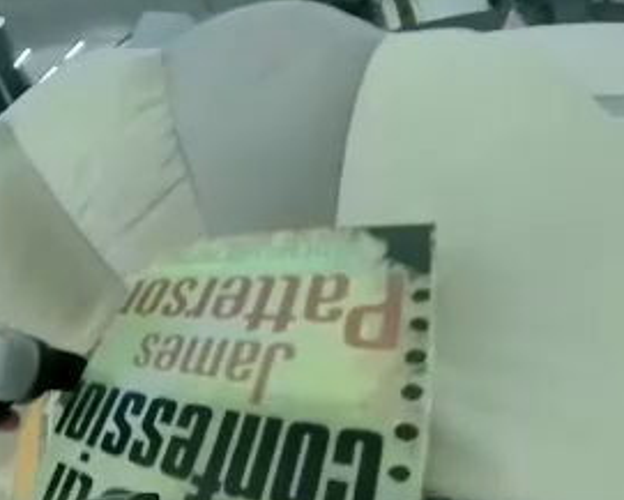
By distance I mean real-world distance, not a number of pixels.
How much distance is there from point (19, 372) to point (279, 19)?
42.4 cm

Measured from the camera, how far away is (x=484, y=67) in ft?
0.85

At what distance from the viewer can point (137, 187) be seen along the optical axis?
0.38m

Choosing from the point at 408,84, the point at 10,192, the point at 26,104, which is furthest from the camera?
the point at 26,104

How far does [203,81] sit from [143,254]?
0.21 m

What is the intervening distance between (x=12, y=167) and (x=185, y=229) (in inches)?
9.70

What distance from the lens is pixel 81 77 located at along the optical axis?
397 millimetres

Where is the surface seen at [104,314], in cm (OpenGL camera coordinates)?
(-24.3, -6.7, -36.1)

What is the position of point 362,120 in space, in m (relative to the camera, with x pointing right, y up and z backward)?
(0.045, 0.116, -0.314)

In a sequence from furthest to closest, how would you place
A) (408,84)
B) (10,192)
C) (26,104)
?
(26,104)
(10,192)
(408,84)

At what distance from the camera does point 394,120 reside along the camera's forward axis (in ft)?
0.94

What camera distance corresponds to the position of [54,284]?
34.3 centimetres

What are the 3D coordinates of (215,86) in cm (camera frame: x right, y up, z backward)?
(-10.3, 18.4, -37.4)

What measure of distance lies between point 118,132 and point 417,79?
32.1cm

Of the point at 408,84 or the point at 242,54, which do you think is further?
the point at 242,54

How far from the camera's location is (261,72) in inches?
14.25

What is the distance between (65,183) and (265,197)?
9.73 inches

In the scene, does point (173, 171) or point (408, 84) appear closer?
point (408, 84)

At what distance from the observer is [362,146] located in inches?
12.06

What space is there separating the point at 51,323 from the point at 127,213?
155mm

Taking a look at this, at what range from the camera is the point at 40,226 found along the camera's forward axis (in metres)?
0.35

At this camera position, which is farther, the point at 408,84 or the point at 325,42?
the point at 325,42

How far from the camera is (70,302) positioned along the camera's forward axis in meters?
0.34
